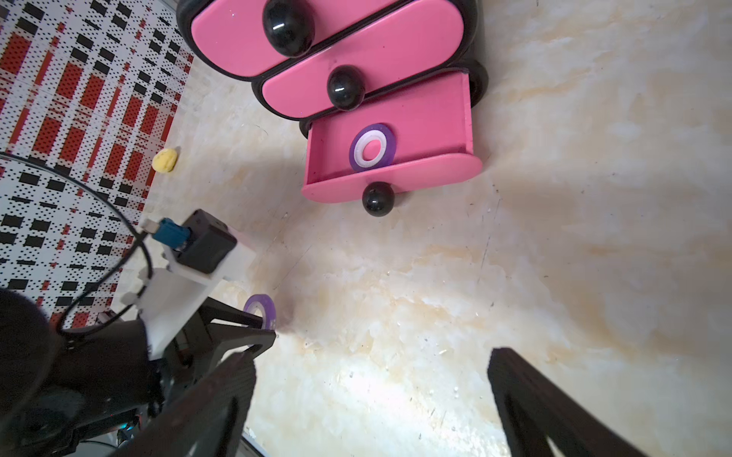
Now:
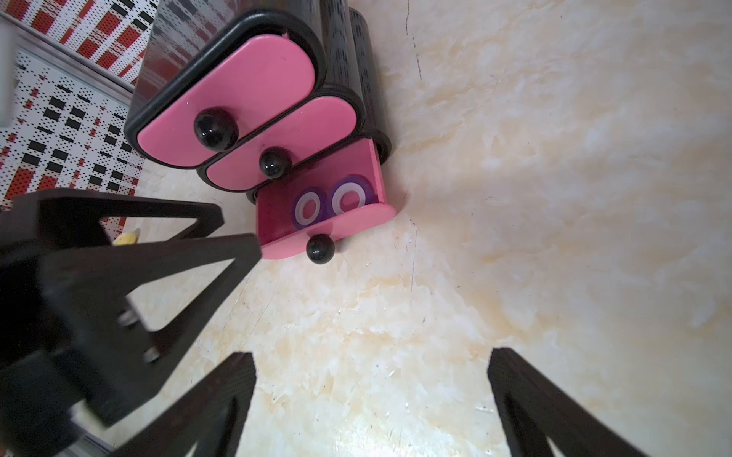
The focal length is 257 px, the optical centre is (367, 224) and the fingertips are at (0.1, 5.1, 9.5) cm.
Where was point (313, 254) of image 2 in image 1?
[369, 204]
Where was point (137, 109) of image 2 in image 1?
out of view
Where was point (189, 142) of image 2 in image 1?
[250, 41]
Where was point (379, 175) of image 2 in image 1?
[470, 120]
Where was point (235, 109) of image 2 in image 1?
[316, 1]
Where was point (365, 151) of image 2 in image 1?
[457, 88]
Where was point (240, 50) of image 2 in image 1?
out of view
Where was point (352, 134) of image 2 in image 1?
[448, 61]
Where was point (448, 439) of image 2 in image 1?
[501, 437]
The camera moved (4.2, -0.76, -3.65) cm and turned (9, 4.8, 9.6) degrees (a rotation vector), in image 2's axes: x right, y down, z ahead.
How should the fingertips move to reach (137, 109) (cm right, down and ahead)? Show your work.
Same point in image 1: out of view, so can't triangulate
Estimated depth ≈ 20.8 cm
Right of the camera ≈ -18.8 cm
Down from the camera ≈ -8.7 cm
Offset = (right, down, depth) - fingertips = (-18.8, -8.7, 20.8) - (0.1, 5.1, 9.5) = (-18.9, -13.8, 11.3) cm
Is that point where the fingertips would close? no
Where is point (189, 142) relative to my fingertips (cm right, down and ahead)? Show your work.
Same point in image 1: (250, 41)
Lens distortion: small, but non-square pixels can throw off triangulation
Estimated depth ≈ 22.7 cm
Right of the camera ≈ -15.9 cm
Down from the camera ≈ -6.8 cm
Offset = (right, down, depth) - fingertips = (-15.9, -6.8, 22.7) - (0.1, 5.1, 9.5) = (-16.0, -11.9, 13.2) cm
Is that point where the fingertips would close? no
